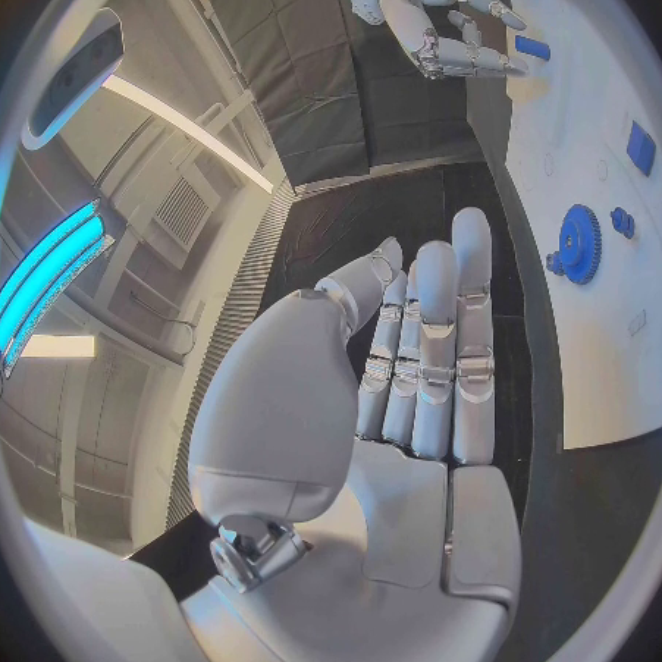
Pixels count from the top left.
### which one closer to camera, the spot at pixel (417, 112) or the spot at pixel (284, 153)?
spot at pixel (417, 112)

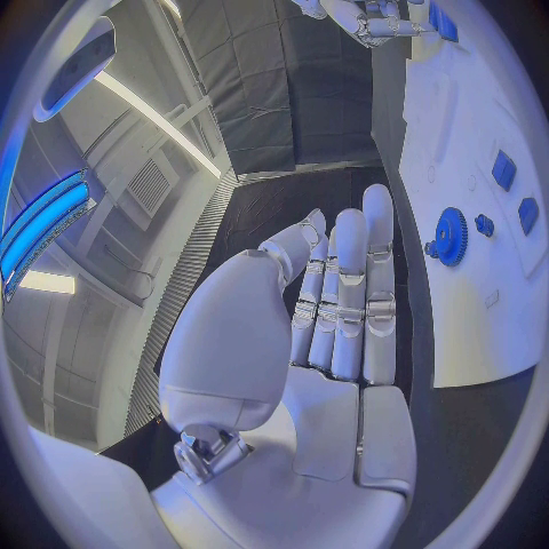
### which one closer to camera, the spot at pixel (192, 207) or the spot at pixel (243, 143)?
spot at pixel (243, 143)

